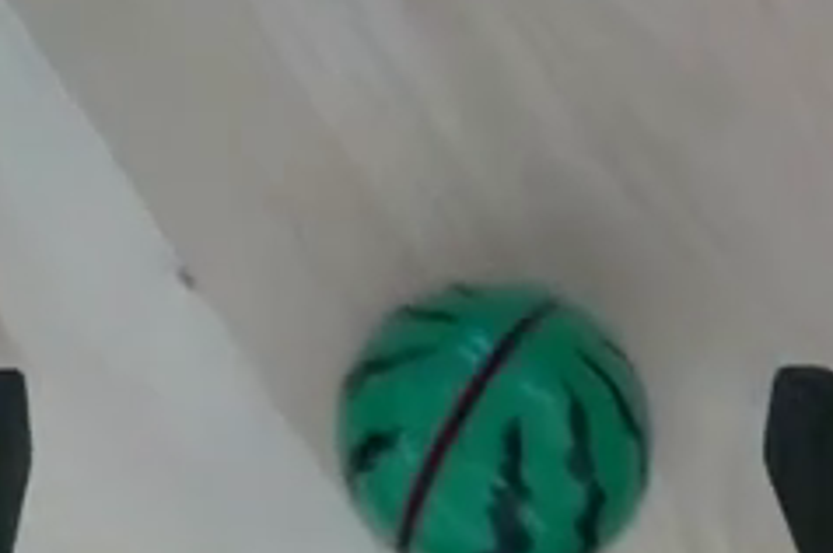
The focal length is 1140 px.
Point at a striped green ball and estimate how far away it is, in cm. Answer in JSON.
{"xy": [498, 435], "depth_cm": 19.8}
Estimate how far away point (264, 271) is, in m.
0.258
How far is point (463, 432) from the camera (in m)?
0.199
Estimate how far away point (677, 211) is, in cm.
24.3
